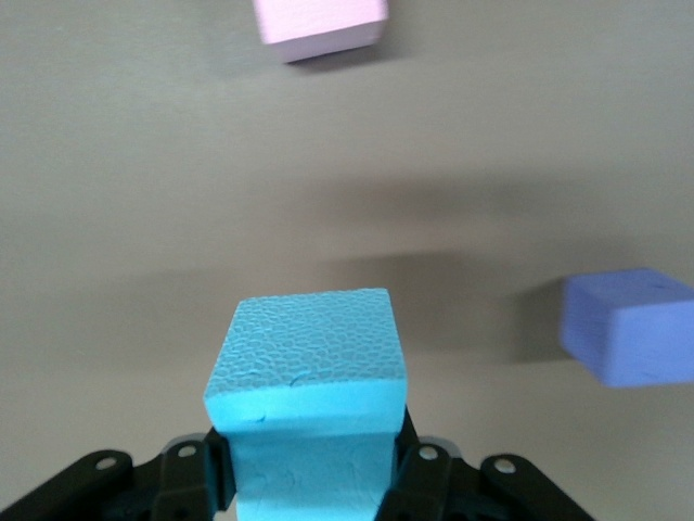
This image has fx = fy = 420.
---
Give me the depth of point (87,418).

About 35.2 cm

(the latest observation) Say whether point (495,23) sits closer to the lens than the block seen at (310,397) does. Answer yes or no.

No

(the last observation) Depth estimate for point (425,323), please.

About 32.5 cm

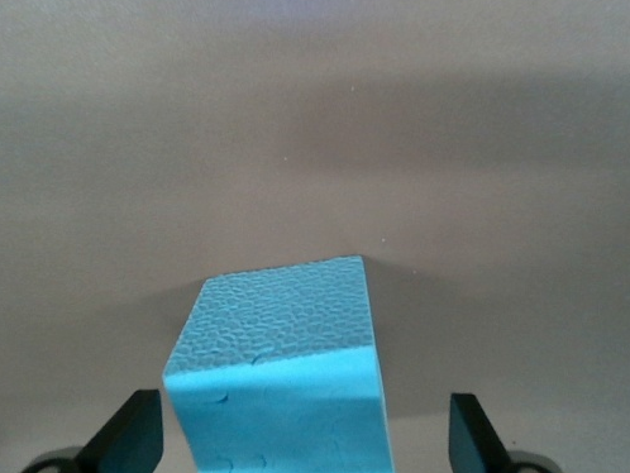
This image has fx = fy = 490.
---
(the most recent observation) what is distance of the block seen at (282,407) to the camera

About 13.6 cm

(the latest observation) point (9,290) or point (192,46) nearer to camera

Point (192,46)

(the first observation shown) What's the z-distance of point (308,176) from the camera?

About 29.0 cm

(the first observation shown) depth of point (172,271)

About 31.1 cm

